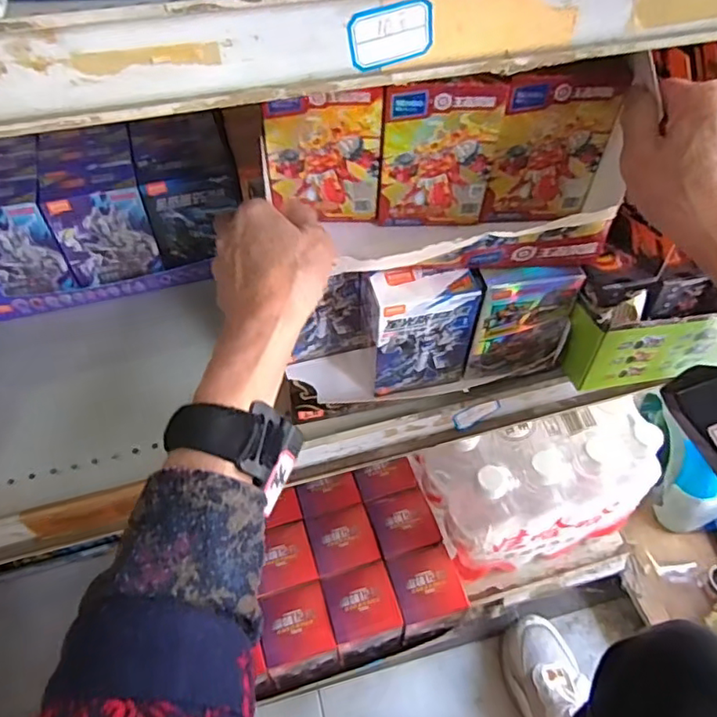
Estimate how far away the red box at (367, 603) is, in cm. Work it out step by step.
Opposite edges: (349, 571), (373, 647)
True span ≈ 8.7 cm
Span in pixels = √((373 - 349)² + (647 - 571)²) = 80 px
Focal length ≈ 580 px
Distance from the camera = focal length × true span / span in pixels = 580 × 8.7 / 80 = 63.1 cm
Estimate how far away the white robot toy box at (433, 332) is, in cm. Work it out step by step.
Opposite edges: (412, 268), (412, 391)
True span ≈ 9.1 cm
Span in pixels = 391 - 268 = 123 px
Distance from the camera = focal length × true span / span in pixels = 580 × 9.1 / 123 = 42.9 cm
